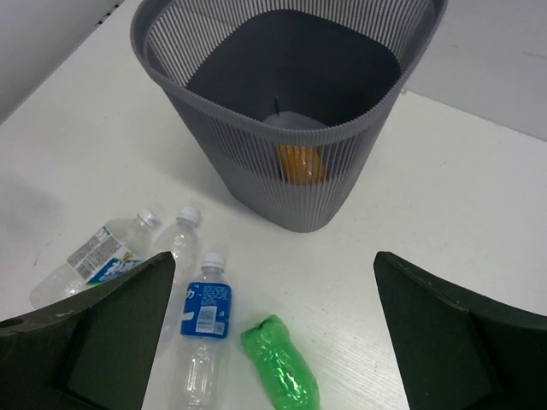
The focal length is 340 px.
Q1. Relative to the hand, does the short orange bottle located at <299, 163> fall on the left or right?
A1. Right, that's it.

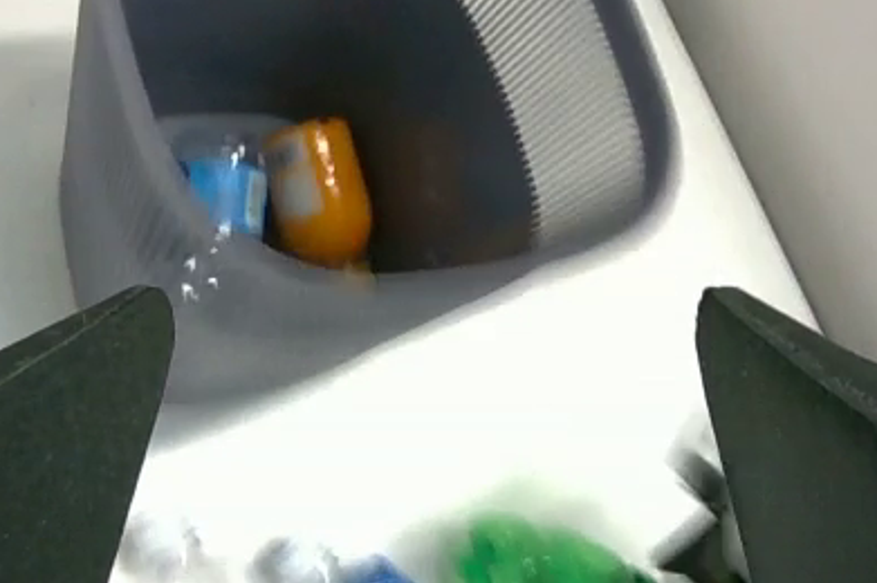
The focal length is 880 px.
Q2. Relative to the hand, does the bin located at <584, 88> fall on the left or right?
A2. Right, that's it.

